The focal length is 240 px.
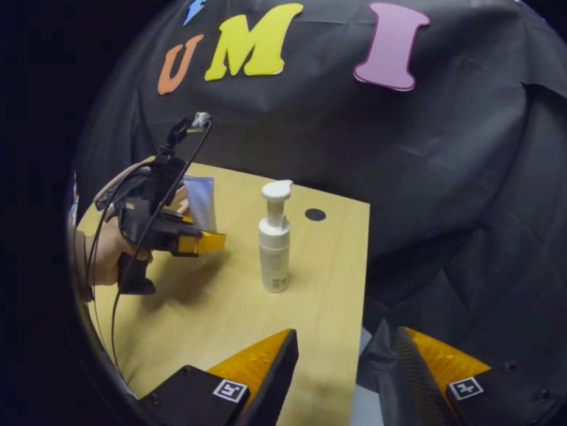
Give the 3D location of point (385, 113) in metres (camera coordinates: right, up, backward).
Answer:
(0.268, 0.336, -0.599)

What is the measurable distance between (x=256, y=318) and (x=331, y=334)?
125 mm

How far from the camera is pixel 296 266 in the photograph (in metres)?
0.474

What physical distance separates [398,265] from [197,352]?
0.817 m

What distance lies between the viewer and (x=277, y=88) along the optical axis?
654 mm

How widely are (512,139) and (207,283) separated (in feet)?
3.091

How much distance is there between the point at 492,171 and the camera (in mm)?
558

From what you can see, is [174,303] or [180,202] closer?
[174,303]

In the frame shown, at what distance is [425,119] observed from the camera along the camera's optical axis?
567mm

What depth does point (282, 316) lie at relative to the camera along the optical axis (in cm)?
36.6

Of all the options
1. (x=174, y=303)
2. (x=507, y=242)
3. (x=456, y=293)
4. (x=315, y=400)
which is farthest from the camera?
(x=456, y=293)

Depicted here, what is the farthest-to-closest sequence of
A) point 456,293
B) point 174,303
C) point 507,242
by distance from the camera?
point 456,293, point 507,242, point 174,303

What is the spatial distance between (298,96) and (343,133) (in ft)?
0.618

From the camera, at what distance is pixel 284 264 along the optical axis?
385 mm

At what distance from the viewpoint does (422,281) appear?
2.835 ft

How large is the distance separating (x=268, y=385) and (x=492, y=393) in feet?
0.302

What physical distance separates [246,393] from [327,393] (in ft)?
0.917

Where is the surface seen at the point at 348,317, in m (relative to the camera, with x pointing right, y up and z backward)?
(0.104, -0.200, -0.365)

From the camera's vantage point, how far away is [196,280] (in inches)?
16.55

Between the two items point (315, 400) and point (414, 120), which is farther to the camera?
point (414, 120)

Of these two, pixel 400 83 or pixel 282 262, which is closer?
pixel 282 262

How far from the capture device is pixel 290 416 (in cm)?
21.2

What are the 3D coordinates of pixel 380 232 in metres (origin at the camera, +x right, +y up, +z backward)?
(0.339, -0.071, -0.804)
